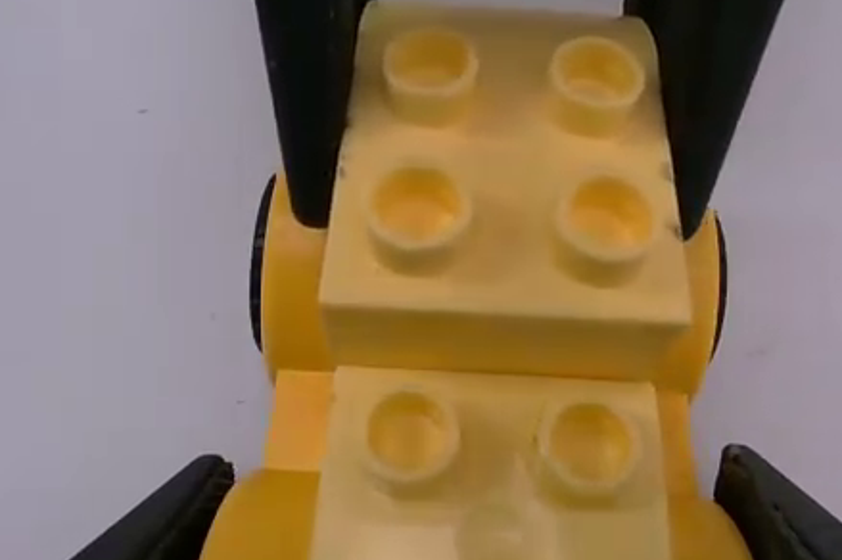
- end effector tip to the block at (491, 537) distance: 32 millimetres.
